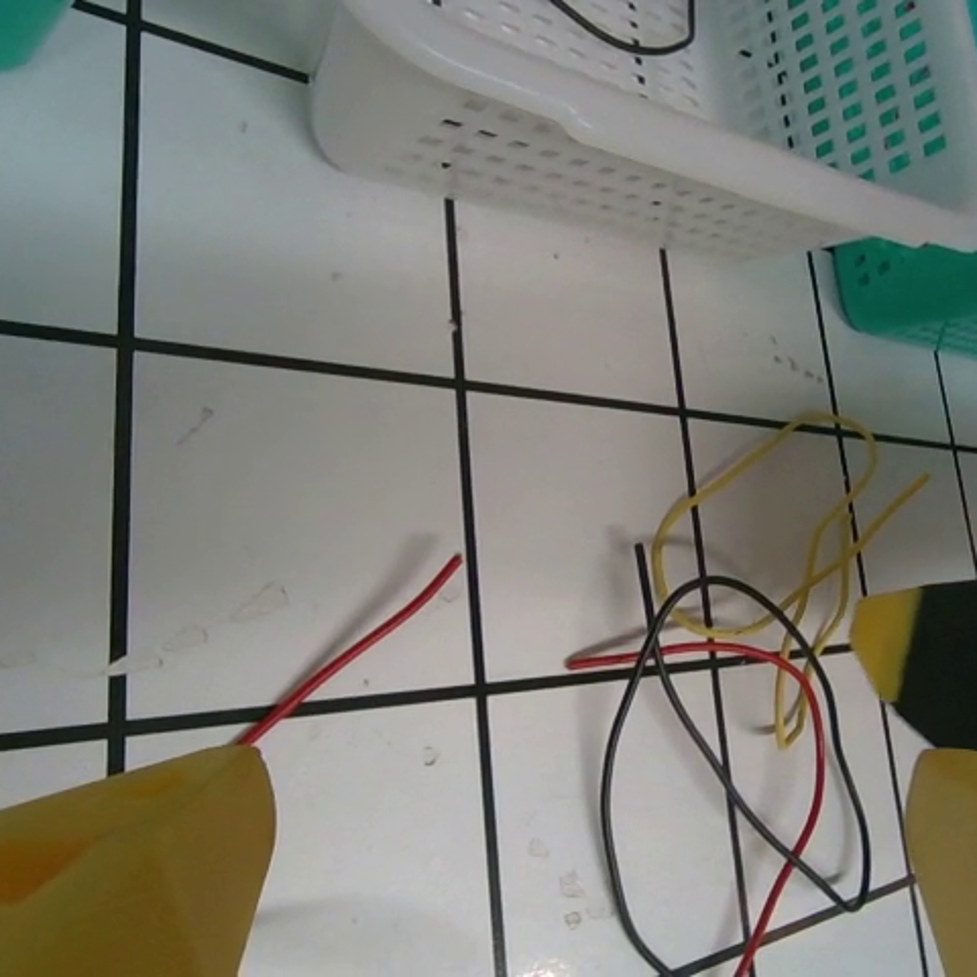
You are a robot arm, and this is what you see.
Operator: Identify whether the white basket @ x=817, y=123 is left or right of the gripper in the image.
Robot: right
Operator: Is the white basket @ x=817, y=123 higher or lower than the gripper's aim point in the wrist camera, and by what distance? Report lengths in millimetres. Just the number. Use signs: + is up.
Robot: 62
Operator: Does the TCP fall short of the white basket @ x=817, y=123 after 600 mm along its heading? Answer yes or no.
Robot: No
